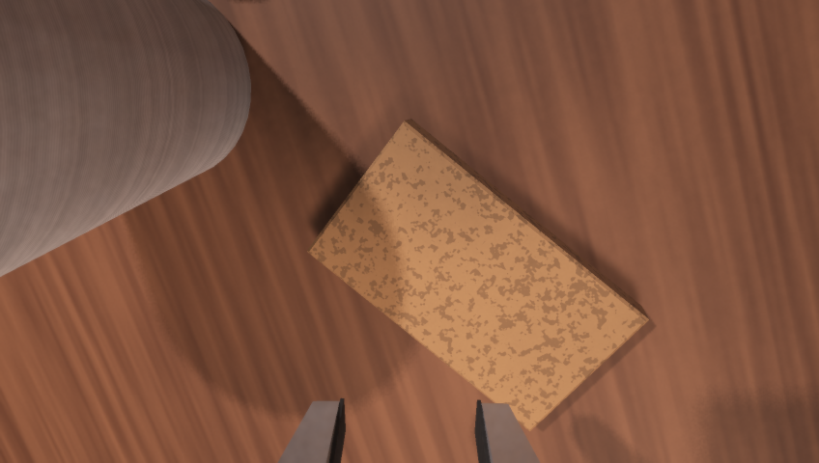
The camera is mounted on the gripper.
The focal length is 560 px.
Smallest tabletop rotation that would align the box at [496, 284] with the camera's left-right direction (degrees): 38°
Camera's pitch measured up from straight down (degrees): 18°
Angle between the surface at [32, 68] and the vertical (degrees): 7°
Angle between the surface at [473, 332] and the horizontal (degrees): 0°
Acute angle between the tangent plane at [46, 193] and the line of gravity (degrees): 7°
